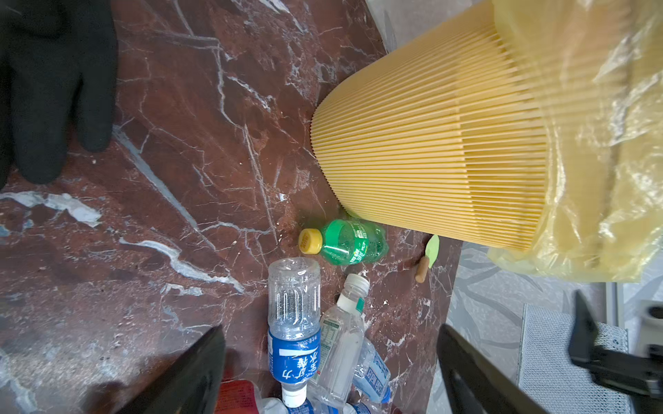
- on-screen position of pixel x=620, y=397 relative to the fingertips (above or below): below
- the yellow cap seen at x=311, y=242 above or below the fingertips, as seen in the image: above
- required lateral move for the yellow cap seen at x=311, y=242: left
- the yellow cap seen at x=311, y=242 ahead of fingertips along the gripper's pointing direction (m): 0.177
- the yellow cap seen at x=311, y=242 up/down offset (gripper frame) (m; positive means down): 0.078
